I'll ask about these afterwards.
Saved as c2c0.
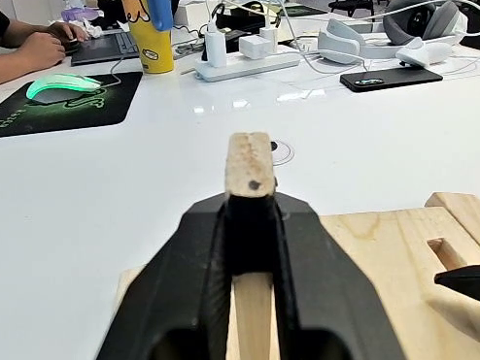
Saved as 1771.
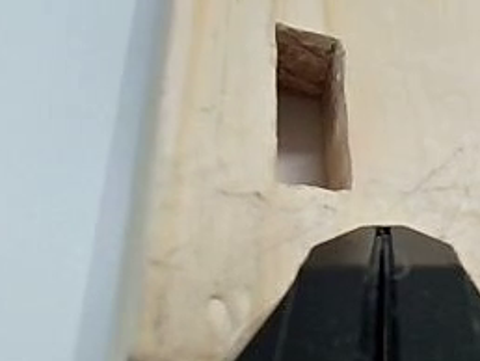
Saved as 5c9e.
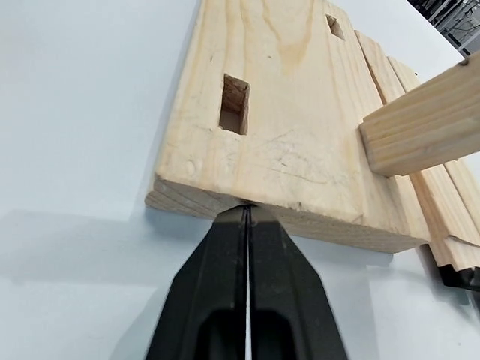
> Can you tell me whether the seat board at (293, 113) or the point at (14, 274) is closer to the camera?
Pretty sure it's the point at (14, 274).
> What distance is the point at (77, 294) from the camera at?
About 3.1 inches.
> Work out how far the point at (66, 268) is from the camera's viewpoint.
I'd estimate 3.2 inches.
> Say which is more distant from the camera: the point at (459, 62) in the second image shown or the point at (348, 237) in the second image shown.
The point at (459, 62) in the second image shown is further.
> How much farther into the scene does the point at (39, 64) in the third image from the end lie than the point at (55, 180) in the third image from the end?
It's 14.6 inches farther away.
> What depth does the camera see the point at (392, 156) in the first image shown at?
Approximately 12.6 inches.
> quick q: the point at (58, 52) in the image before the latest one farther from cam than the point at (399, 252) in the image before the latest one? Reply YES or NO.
YES
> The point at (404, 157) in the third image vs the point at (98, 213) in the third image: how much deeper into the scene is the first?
Something like 1.0 inches.
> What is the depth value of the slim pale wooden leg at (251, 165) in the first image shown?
That's 2.9 inches.
